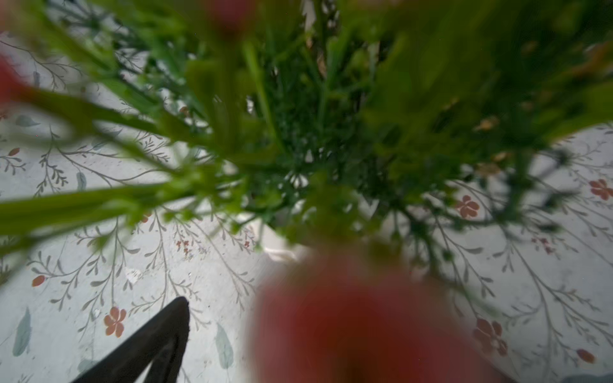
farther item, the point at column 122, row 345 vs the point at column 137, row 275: the point at column 137, row 275
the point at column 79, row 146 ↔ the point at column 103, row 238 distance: 9.5 cm
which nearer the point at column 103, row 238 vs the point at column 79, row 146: the point at column 103, row 238
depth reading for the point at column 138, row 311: 15.4 cm
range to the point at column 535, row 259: 14.3 cm
